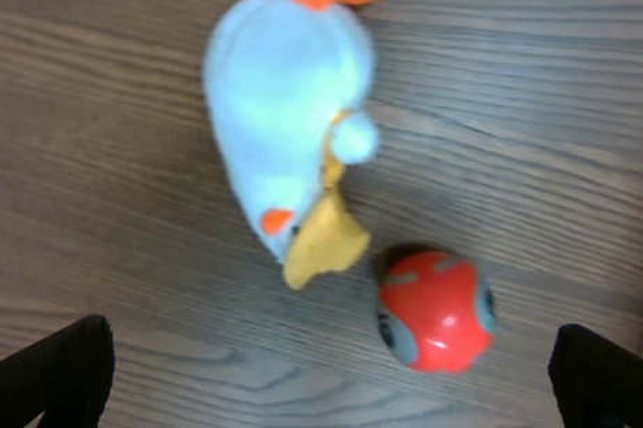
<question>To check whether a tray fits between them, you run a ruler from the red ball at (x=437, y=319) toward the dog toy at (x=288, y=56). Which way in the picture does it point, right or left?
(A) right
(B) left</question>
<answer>B</answer>
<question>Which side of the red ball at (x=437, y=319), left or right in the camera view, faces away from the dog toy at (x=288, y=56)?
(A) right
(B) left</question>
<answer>A</answer>
